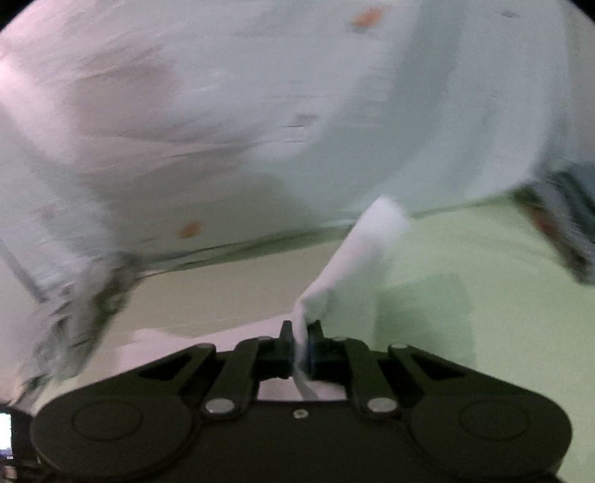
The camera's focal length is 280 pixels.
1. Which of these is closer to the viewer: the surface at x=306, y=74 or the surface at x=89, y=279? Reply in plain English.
The nearer to the camera, of the surface at x=306, y=74 and the surface at x=89, y=279, is the surface at x=306, y=74.
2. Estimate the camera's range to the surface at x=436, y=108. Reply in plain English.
The surface at x=436, y=108 is at a depth of 360 millimeters.
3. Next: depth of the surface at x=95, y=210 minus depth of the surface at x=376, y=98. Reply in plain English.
The distance from the camera to the surface at x=95, y=210 minus the distance to the surface at x=376, y=98 comes out to 89 millimeters.
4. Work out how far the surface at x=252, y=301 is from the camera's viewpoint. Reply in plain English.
Judging by eye, the surface at x=252, y=301 is 440 millimeters from the camera.
